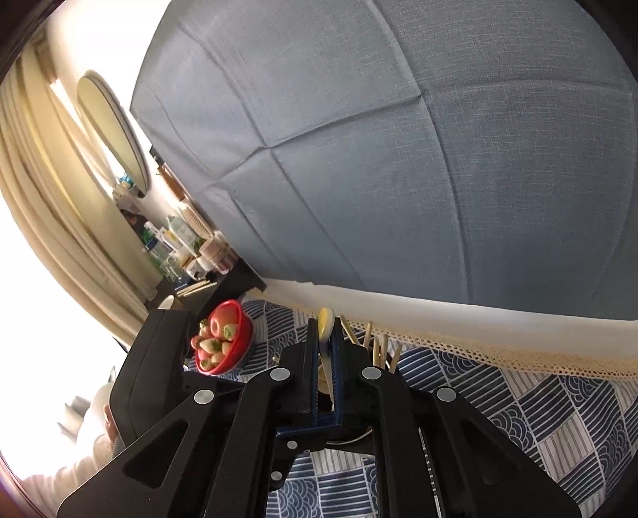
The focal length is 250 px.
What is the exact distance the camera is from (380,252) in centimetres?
34.9

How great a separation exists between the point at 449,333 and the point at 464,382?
0.085 metres

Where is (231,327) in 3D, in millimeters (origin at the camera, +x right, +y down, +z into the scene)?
(-165, 120, 441)

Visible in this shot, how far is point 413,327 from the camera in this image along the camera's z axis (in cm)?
36.7

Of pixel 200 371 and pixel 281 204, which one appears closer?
pixel 281 204

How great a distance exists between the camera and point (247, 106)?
0.259m

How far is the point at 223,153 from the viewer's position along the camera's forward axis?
0.356 meters

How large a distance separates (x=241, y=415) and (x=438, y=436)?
0.184 feet

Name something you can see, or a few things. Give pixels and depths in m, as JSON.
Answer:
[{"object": "whole red bowl", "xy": [239, 343], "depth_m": 0.442}]

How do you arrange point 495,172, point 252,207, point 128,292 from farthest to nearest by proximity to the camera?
point 128,292 > point 252,207 > point 495,172

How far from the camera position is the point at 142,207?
92.2cm

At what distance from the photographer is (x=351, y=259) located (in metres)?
0.406

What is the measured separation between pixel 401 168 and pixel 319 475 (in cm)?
41.2

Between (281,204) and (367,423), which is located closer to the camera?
(367,423)

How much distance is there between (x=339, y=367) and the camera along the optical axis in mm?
85

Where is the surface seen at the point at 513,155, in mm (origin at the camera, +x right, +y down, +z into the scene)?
(166, -93, 144)

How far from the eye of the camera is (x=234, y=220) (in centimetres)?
52.5

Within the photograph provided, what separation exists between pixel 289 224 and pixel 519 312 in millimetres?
404
